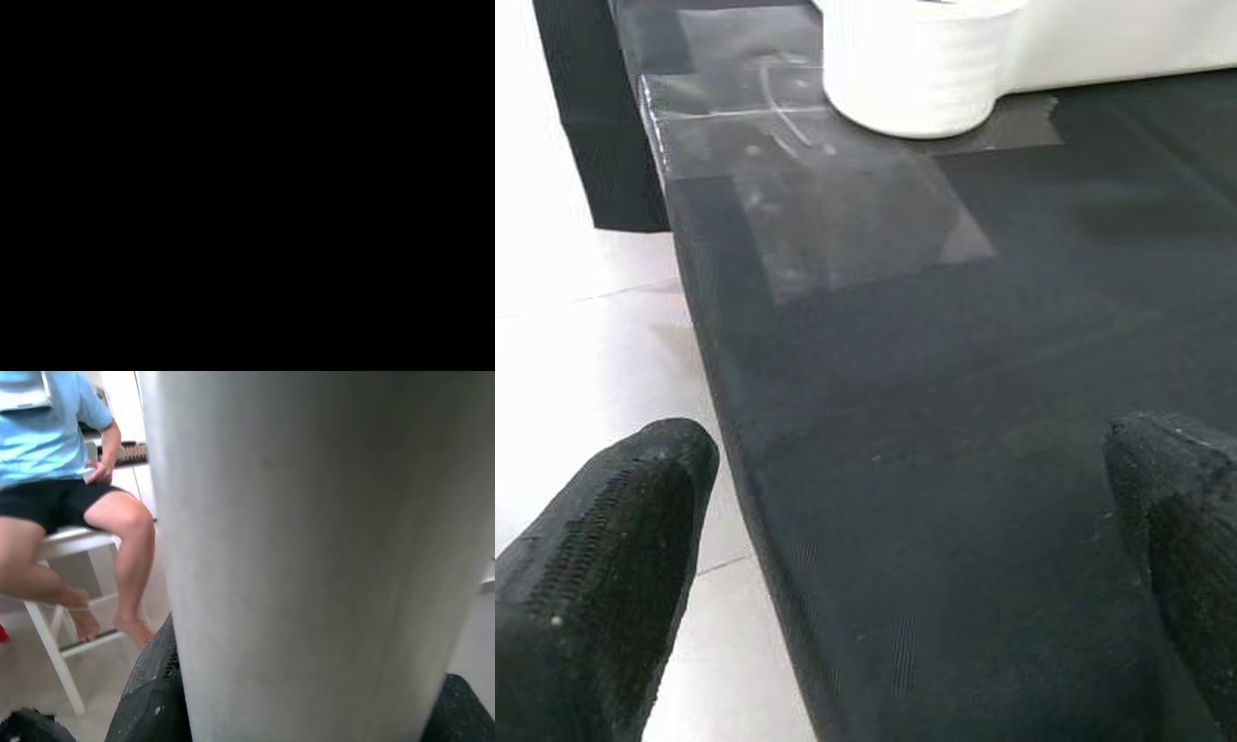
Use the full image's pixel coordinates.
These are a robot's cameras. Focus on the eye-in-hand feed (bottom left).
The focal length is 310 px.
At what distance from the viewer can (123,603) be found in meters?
0.99

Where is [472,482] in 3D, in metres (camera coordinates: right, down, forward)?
(0.032, -0.010, 0.045)

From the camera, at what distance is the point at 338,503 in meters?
0.04

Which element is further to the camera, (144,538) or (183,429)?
(144,538)

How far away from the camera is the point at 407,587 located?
0.05 metres

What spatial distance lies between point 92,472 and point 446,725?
3.820 ft

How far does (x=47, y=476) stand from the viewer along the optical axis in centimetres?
96.1

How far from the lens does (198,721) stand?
0.201 feet

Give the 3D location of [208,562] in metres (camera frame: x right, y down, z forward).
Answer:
(-0.007, 0.002, 0.052)

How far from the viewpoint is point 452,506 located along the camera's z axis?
0.148 ft

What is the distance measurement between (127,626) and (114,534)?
301mm

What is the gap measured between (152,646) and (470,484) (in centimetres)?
6.9

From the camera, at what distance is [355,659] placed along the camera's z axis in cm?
5.3

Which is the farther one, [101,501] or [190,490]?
[101,501]

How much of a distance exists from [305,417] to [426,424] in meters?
0.02

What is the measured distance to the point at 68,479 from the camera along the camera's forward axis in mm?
996

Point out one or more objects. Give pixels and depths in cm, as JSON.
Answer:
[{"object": "leg", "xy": [309, 549], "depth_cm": 4.7}, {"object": "white chair", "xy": [54, 549], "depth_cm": 93.4}]
